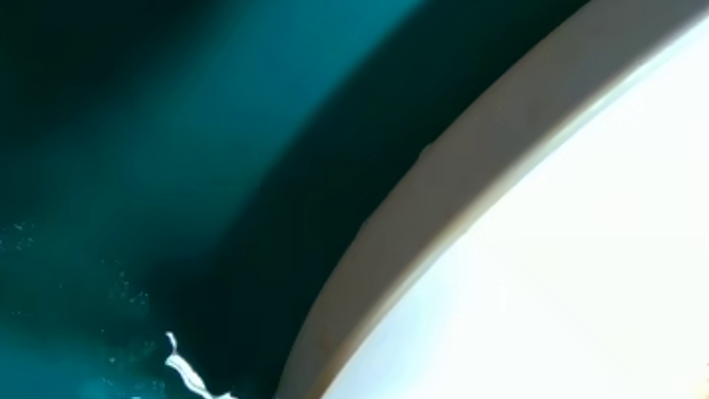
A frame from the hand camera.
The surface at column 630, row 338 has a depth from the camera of 11.0 cm.
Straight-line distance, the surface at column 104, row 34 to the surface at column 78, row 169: 1.6 cm.
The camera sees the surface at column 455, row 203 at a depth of 7.6 cm.
